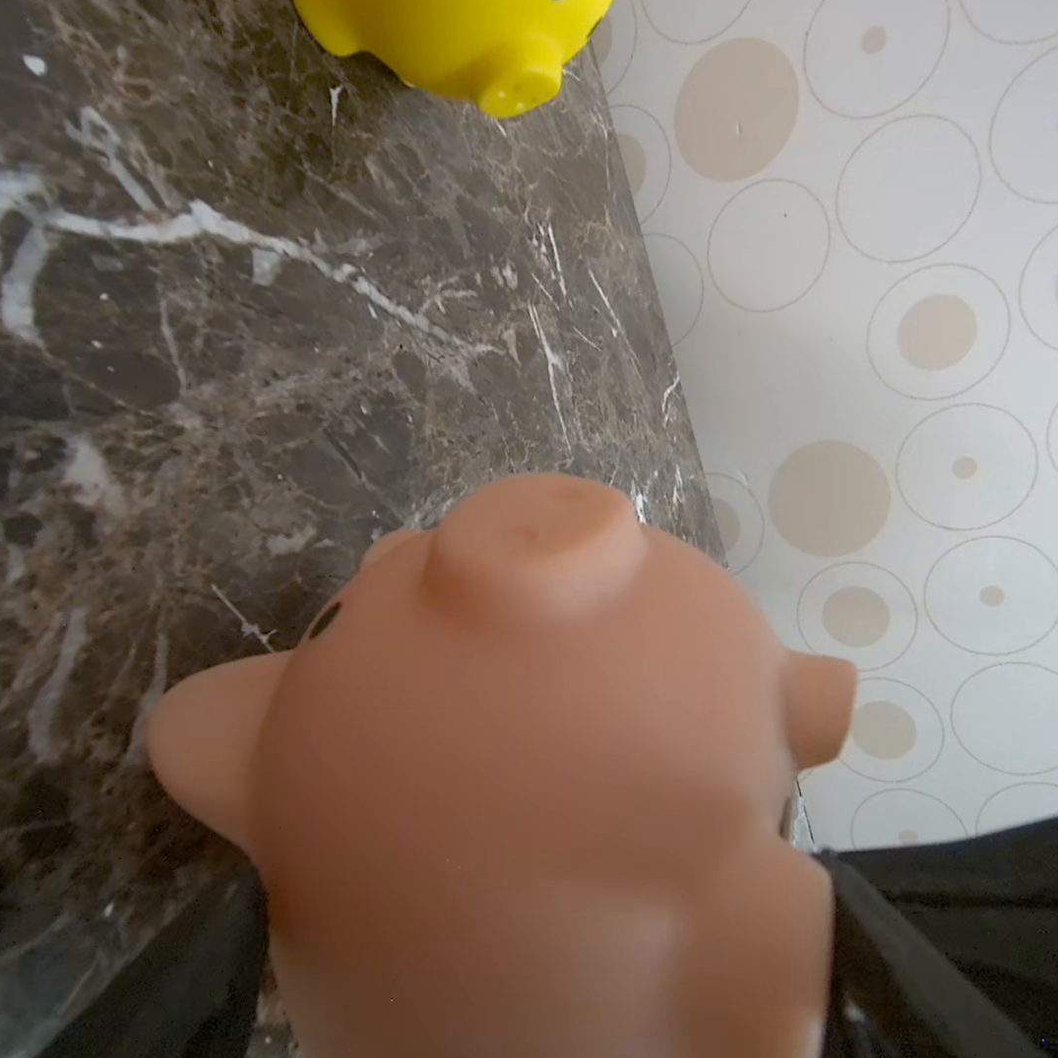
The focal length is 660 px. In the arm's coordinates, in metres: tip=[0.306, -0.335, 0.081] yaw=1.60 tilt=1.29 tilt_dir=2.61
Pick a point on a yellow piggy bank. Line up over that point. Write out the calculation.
Yellow piggy bank: at (476, 14)
Spot straight below the gripper: (530, 898)
Error right in the picture ≈ -0.008 m
Error up in the picture ≈ 0.214 m
Picture right, in the arm's axes = (cos(yaw), sin(yaw)) = (cos(1.60), sin(1.60)) = (-0.029, 1.000)
Picture up, in the arm's axes = (-sin(yaw), cos(yaw)) = (-1.000, -0.029)
Move = error right * picture right + error up * picture up = -0.008 * (-0.029, 1.000) + 0.214 * (-1.000, -0.029) = (-0.214, -0.014) m
Goal = tip + move = (0.306, -0.335) + (-0.214, -0.014) = (0.092, -0.349) m
Length of the move = sqrt((-0.214)^2 + (-0.014)^2) = 0.214 m
Lined up to begin with (within 0.02 m)? 0.214 >= 0.02, so no
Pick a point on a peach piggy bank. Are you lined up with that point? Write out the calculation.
Peach piggy bank: at (496, 780)
Spot straight below the gripper: (530, 898)
Error right in the picture ≈ -0.019 m
Error up in the picture ≈ 0.013 m
Picture right, in the arm's axes = (cos(yaw), sin(yaw)) = (cos(1.60), sin(1.60)) = (-0.029, 1.000)
Picture up, in the arm's axes = (-sin(yaw), cos(yaw)) = (-1.000, -0.029)
Move = error right * picture right + error up * picture up = -0.019 * (-0.029, 1.000) + 0.013 * (-1.000, -0.029) = (-0.012, -0.019) m
Goal = tip + move = (0.306, -0.335) + (-0.012, -0.019) = (0.294, -0.354) m
Length of the move = sqrt((-0.012)^2 + (-0.019)^2) = 0.022 m
Lined up (within 0.02 m)? 0.022 >= 0.02, so no
